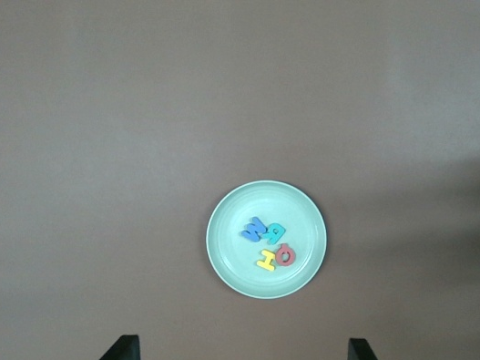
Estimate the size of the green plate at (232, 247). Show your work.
Real size ~ 20.2 cm
Opposite edges: (206, 239), (327, 239)
Size in pixels = 327 - 206 = 121 px
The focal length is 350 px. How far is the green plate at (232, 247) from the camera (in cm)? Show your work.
Distance = focal length * real size / size in pixels = 350 * 20.2 / 121 = 58.4 cm
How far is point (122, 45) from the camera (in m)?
0.573
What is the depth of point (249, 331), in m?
0.635
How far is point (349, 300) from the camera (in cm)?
63.0
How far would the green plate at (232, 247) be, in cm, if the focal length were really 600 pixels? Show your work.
Distance = focal length * real size / size in pixels = 600 * 20.2 / 121 = 100.2 cm
